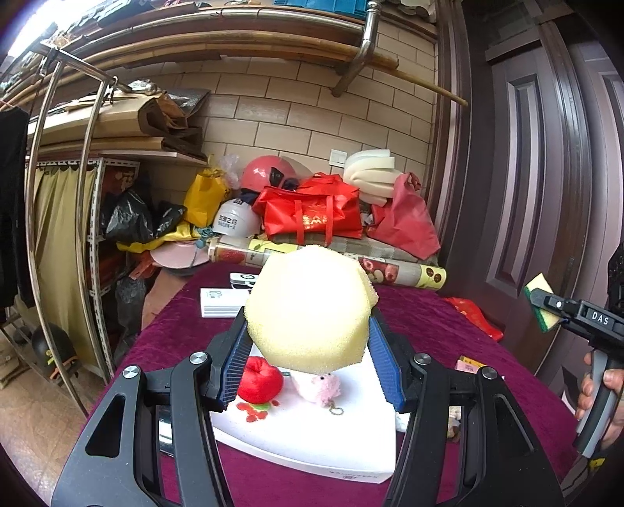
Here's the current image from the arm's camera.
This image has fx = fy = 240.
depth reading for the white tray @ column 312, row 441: 9.0 inches
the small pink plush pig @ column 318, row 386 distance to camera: 11.3 inches
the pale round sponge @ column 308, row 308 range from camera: 3.9 inches
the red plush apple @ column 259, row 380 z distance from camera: 10.4 inches
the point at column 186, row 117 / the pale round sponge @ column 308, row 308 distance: 44.5 inches
